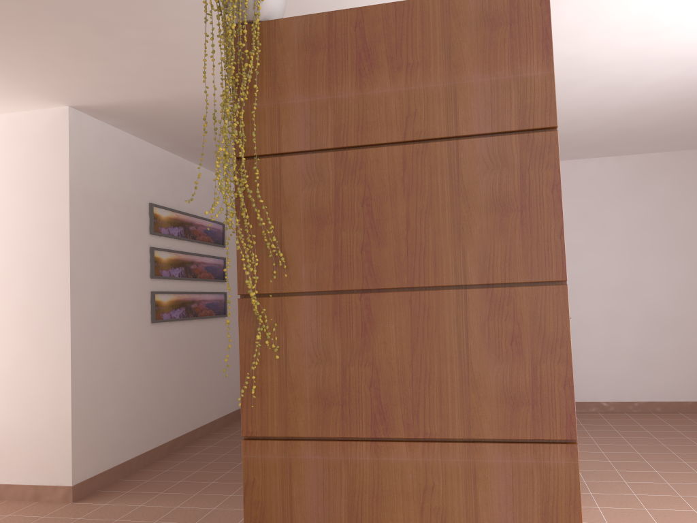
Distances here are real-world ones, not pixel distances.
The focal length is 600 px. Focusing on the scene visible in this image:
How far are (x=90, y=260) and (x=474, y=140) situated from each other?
319 cm

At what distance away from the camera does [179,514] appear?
11.3ft

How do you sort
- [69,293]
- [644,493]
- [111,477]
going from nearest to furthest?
1. [644,493]
2. [69,293]
3. [111,477]

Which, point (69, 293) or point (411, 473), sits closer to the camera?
point (411, 473)

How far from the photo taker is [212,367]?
5719 mm

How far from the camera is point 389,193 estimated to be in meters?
1.65

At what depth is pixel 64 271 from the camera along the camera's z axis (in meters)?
3.83

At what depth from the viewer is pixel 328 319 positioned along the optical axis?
5.48ft

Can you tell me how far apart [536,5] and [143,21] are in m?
1.92

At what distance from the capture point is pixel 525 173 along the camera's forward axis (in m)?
1.57

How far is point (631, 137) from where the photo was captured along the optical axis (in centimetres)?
528

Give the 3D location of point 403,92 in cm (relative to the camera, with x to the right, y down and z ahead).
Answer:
(15, -46, 166)

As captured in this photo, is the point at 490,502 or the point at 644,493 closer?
the point at 490,502

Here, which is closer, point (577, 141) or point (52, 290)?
point (52, 290)

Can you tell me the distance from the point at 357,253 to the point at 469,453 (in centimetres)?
60

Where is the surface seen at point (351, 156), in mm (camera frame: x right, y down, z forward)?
(9, -293, 1681)

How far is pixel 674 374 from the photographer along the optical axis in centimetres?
575

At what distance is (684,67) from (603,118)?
1.02 metres

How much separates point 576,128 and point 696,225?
1879 millimetres

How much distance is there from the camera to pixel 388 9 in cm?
168

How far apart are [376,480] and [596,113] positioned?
12.4ft

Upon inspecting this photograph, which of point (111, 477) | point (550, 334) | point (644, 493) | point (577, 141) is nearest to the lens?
point (550, 334)

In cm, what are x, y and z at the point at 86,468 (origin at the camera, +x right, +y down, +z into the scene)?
(-168, 133, 388)
